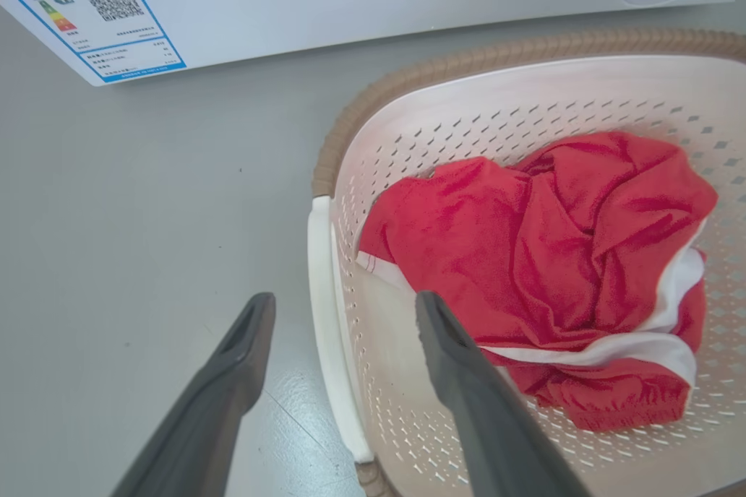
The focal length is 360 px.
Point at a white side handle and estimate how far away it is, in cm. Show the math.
Position in the image: (326, 316)
Endpoints: (312, 209), (355, 460)
Span in pixels = √((355 − 312)² + (460 − 209)²) = 255 px
Real span ≈ 11.0 cm
Distance = focal length × real span ÷ span in pixels = 360 × 11.0 ÷ 255 = 15.5 cm
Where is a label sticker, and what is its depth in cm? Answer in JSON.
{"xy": [110, 31], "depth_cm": 23.9}
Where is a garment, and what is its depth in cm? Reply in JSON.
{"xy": [547, 239], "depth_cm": 25.2}
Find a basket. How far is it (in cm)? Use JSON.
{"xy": [698, 89], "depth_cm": 20.0}
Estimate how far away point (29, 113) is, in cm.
29.2
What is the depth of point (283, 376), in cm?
29.4
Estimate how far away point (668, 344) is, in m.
0.211
